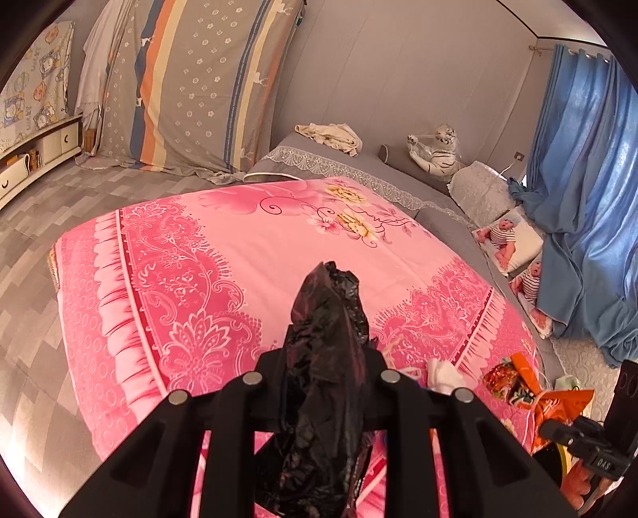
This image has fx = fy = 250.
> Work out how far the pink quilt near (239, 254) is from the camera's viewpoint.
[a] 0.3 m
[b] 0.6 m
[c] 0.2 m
[a]
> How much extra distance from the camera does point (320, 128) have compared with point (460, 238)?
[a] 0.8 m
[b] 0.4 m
[b]
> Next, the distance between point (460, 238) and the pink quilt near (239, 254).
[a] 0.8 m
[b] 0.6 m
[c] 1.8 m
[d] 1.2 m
[d]
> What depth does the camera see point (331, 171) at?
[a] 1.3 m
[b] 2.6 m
[a]
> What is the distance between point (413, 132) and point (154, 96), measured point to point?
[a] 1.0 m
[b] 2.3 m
[b]
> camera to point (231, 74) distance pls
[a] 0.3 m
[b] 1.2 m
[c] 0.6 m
[b]
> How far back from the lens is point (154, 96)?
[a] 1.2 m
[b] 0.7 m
[a]
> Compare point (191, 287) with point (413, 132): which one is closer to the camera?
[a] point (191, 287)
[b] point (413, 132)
[a]
